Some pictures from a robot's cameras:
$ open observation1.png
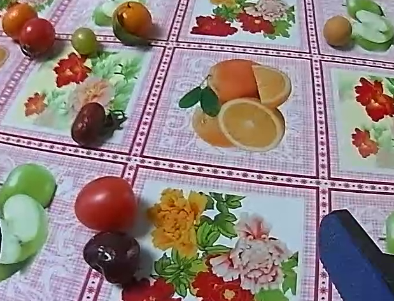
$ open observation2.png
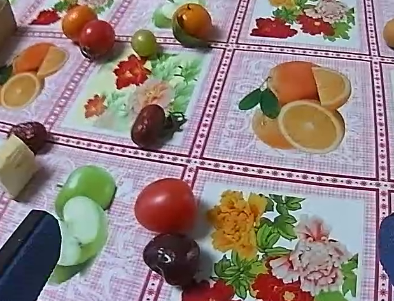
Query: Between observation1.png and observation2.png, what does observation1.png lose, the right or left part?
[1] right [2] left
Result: [2]
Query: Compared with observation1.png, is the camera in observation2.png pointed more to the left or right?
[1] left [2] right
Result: [1]
